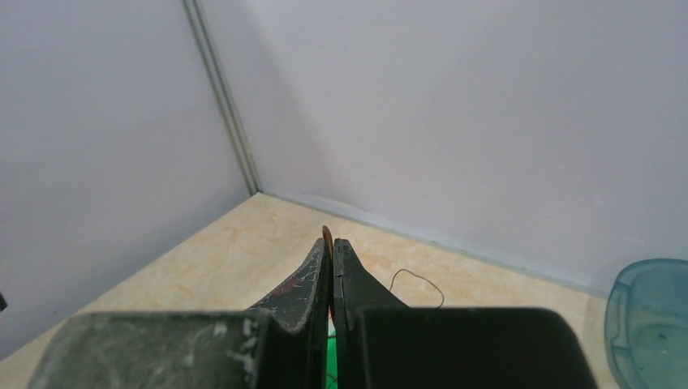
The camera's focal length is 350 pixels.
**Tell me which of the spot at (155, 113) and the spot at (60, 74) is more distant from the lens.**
The spot at (155, 113)

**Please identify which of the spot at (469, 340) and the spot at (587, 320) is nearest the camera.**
The spot at (469, 340)

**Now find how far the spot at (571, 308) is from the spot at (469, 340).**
Approximately 23.5 inches

